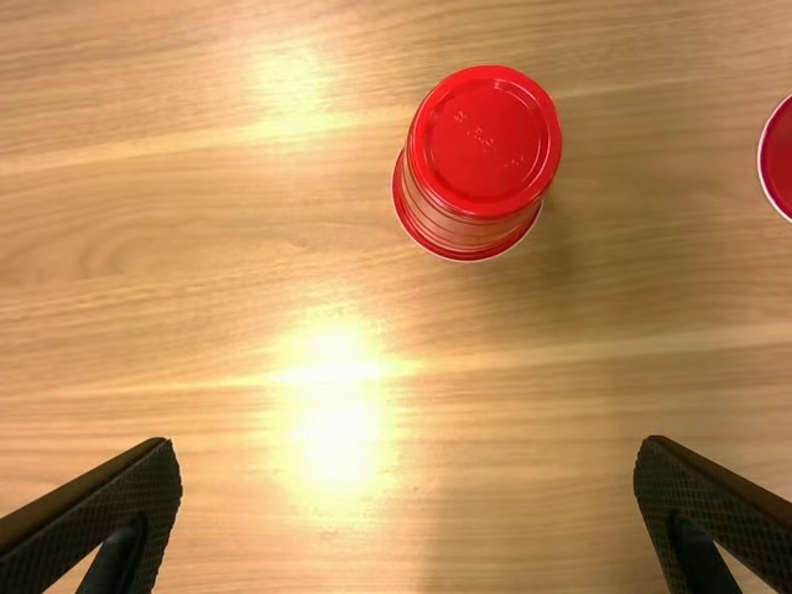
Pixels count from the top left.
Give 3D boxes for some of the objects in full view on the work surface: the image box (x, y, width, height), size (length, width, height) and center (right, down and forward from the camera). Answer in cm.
red plastic cup: [392, 66, 170, 195]; [7.7, 7.2, 10.9]; [4.0, -5.7, 25.1] cm

